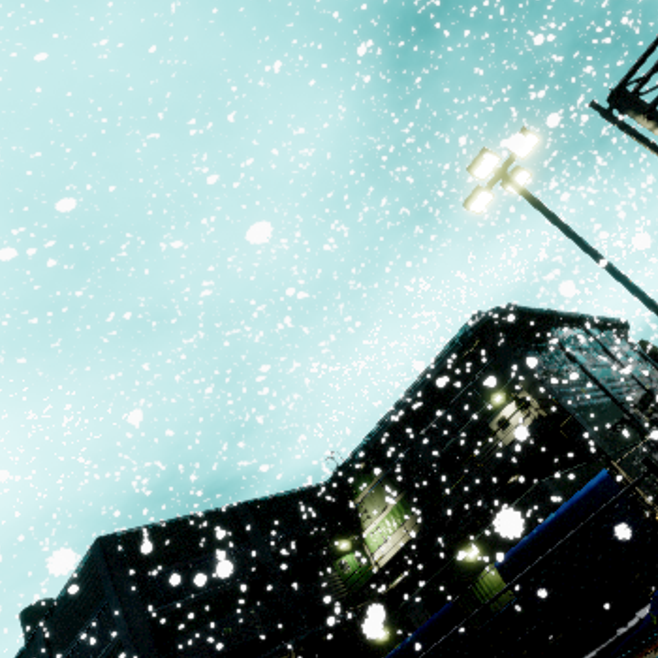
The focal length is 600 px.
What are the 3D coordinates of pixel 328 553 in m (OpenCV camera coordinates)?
(0.09, 13.39, 37.28)

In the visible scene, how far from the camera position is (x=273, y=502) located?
37.8 metres

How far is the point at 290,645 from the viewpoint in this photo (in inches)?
1123

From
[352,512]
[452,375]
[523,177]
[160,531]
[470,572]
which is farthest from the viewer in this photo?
[352,512]

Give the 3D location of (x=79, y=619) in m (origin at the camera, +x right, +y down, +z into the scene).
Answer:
(-12.12, 14.14, 31.10)

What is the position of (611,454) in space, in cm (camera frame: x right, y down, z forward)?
(1400, 605, 2952)

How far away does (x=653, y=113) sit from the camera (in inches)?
502

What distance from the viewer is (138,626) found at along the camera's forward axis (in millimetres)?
27873

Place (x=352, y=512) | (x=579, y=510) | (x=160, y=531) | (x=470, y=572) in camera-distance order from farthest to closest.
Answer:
1. (x=352, y=512)
2. (x=160, y=531)
3. (x=470, y=572)
4. (x=579, y=510)

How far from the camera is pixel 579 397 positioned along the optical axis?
3367 centimetres

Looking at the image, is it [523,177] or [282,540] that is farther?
[282,540]

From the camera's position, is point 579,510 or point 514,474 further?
point 514,474

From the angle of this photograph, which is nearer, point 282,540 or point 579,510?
point 579,510

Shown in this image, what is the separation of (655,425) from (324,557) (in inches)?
870

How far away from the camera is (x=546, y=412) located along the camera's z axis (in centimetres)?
3121

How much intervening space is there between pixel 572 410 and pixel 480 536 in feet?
31.5

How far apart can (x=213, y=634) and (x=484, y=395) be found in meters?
18.3

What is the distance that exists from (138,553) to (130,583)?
1.71 meters

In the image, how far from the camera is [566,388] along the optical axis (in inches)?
1323

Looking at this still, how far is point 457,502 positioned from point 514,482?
304 centimetres

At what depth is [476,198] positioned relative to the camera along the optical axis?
15.2 meters

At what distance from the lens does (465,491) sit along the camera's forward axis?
101 ft

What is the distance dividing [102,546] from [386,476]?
16.9 meters
